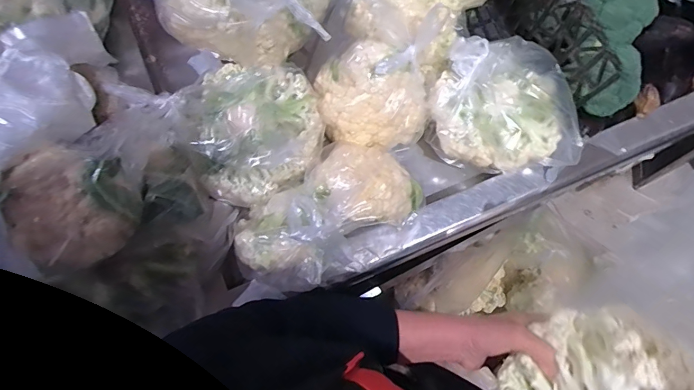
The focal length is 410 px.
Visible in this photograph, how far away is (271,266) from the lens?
55.2cm

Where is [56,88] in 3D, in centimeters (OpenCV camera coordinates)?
(-30.7, -11.3, 44.4)

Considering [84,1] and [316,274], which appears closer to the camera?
[316,274]

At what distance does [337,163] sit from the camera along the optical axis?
56.5cm

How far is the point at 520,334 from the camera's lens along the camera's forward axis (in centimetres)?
41.3

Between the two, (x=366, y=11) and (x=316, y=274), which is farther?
(x=366, y=11)

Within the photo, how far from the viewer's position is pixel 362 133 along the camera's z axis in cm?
62.5

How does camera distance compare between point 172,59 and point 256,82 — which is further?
point 172,59

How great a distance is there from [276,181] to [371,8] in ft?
0.961

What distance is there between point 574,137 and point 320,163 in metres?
0.378

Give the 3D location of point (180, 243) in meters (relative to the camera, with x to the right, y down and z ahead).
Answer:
(-0.224, 0.065, 0.562)

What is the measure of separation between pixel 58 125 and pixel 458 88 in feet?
1.645

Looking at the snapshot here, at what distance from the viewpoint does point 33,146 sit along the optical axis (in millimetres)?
453

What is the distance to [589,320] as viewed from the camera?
0.399 m

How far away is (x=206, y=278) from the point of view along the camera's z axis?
59.3cm

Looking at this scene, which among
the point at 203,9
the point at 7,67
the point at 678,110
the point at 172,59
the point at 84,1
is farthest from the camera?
the point at 172,59

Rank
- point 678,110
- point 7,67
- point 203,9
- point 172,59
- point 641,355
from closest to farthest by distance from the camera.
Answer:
point 641,355
point 7,67
point 203,9
point 678,110
point 172,59

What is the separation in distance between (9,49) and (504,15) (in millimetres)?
714

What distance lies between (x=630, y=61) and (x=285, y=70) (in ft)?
1.659

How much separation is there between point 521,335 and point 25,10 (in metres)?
0.693

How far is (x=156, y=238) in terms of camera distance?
52.6cm

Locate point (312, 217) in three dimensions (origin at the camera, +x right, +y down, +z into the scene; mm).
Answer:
(-43, 28, 513)

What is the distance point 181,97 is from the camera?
58.0 centimetres
